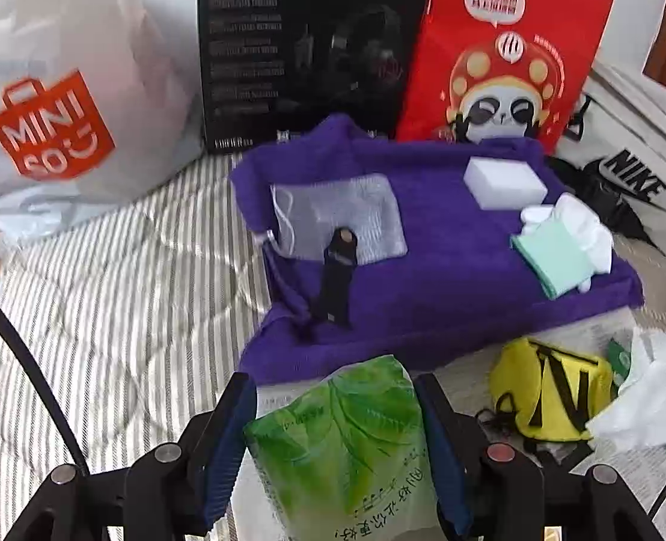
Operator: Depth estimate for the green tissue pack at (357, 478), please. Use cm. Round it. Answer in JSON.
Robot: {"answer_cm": 9}
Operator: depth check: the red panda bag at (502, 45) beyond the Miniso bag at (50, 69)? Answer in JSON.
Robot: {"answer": true}
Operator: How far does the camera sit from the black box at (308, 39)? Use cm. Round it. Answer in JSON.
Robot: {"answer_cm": 29}
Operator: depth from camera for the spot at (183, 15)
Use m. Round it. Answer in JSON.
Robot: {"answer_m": 0.26}
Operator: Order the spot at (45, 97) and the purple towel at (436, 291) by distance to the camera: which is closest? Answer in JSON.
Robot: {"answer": "spot at (45, 97)"}
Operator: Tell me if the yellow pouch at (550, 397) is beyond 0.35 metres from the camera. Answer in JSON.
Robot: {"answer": false}
